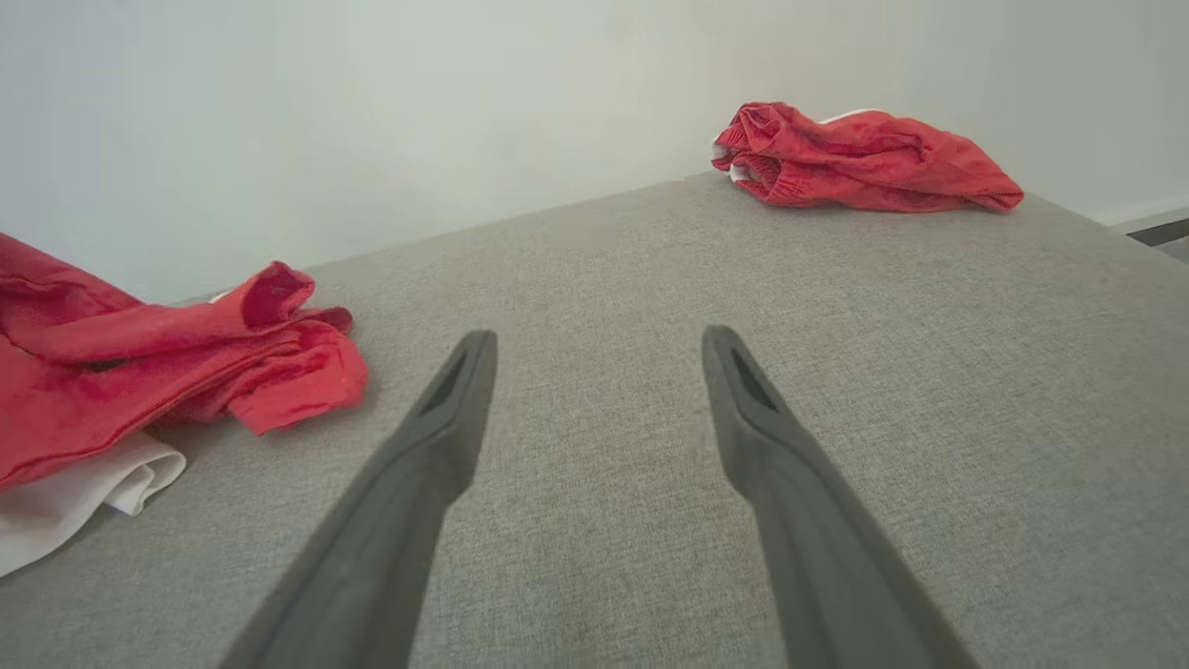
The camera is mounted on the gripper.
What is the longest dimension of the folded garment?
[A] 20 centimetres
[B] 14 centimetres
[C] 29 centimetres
A
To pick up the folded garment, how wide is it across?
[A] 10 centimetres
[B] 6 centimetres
B
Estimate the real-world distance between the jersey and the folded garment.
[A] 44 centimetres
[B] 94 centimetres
A
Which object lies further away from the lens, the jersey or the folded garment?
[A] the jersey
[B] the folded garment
B
